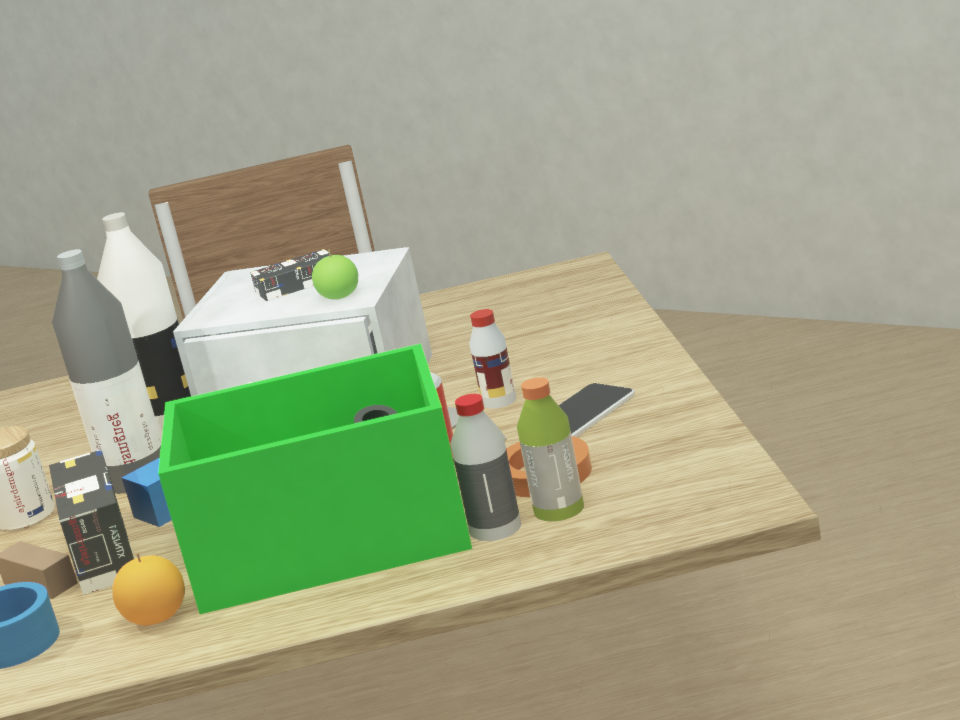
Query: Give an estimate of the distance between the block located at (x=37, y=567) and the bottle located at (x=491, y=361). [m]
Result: 0.61 metres
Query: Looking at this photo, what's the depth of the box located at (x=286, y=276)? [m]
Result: 2.14 metres
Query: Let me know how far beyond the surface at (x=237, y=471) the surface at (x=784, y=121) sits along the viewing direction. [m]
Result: 2.34 metres
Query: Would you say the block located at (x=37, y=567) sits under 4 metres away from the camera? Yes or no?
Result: yes
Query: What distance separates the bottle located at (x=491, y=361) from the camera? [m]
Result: 2.05 metres
